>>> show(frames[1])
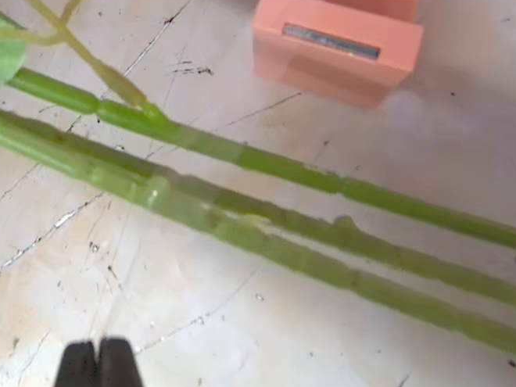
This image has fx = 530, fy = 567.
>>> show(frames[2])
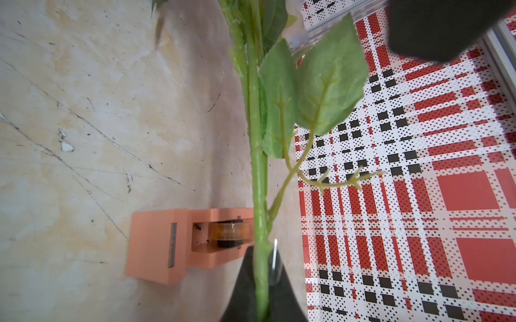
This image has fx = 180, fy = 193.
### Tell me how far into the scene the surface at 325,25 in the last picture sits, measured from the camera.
Around 594 millimetres

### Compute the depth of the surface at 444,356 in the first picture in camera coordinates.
Around 212 millimetres

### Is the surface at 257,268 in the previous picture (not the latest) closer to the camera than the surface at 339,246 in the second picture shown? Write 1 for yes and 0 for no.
1

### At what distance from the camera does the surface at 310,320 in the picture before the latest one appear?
Around 211 millimetres

